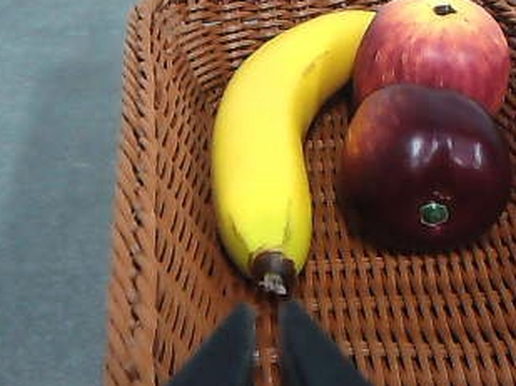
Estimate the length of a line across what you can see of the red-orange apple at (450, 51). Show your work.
Real span ~ 6.5 cm
Endpoints: (361, 45), (510, 56)
Span in the image = sqrt((510 - 361)**2 + (56 - 45)**2) = 149 px
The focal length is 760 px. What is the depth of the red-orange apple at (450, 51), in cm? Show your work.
Depth = focal length * real span / span in the image = 760 * 6.5 / 149 = 33.2 cm
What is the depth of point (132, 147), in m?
0.270
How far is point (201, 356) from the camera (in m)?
0.102
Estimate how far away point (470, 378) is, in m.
0.248
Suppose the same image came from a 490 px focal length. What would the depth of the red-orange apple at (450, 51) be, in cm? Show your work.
Depth = focal length * real span / span in the image = 490 * 6.5 / 149 = 21.4 cm
